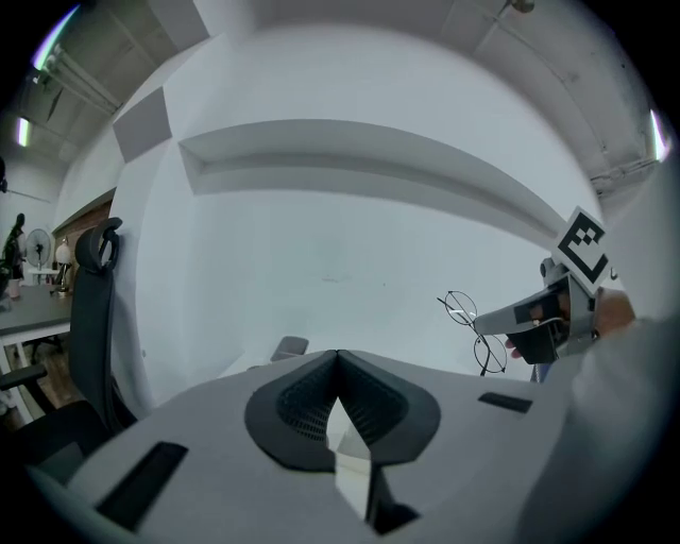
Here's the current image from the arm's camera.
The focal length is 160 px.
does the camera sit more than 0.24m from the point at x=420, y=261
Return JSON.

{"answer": true}

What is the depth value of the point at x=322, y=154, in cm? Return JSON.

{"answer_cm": 44.4}

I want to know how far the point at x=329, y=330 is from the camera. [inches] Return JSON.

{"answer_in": 18.2}

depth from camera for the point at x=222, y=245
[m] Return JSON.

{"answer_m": 0.448}

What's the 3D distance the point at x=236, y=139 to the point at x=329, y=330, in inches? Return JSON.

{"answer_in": 25.8}

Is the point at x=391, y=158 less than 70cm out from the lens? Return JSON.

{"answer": true}

